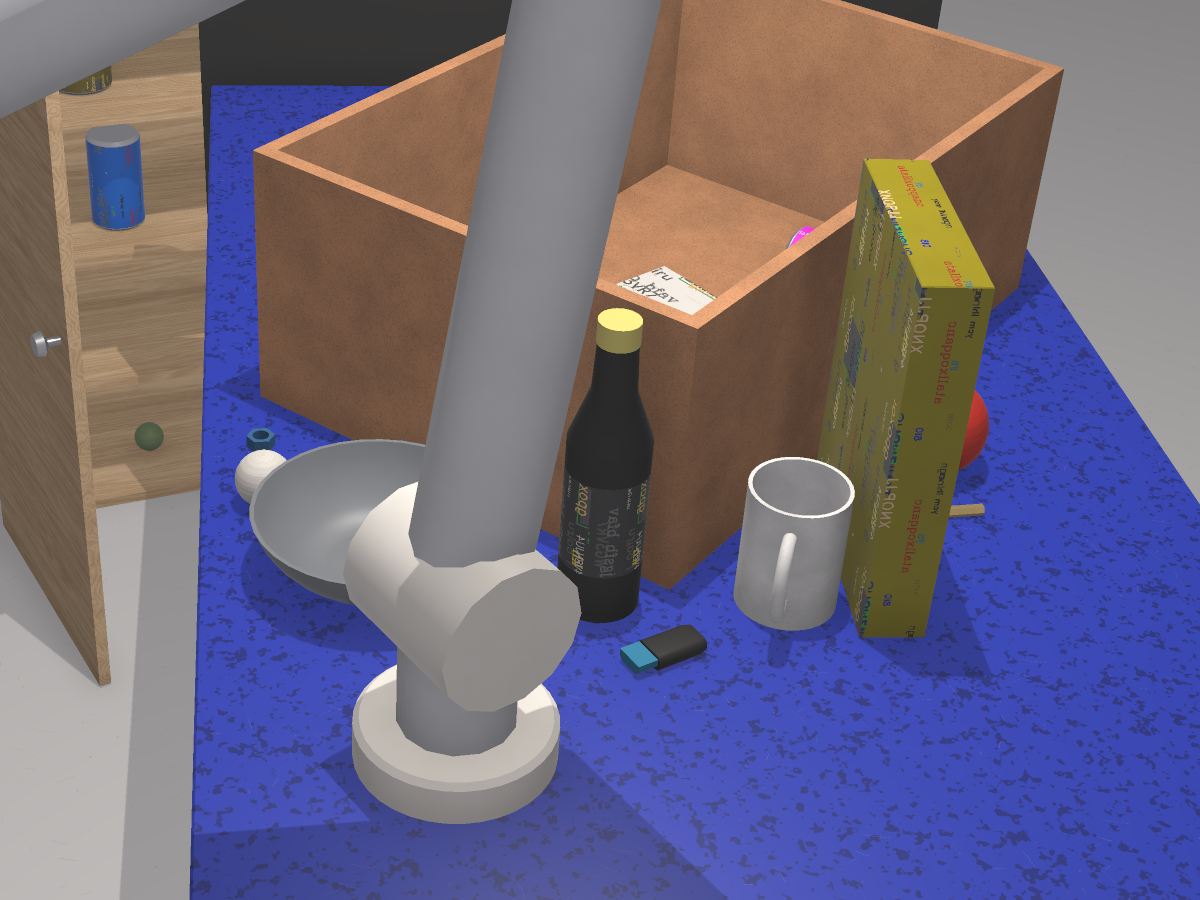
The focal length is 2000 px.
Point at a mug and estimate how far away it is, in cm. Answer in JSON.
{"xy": [793, 546], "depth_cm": 136.5}
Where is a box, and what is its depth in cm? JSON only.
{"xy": [902, 388], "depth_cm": 130.9}
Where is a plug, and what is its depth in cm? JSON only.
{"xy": [664, 649], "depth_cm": 137.7}
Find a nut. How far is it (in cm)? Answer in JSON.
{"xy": [260, 439], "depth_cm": 157.7}
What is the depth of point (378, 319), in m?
1.510
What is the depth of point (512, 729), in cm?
126.3
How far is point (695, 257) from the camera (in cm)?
187.6
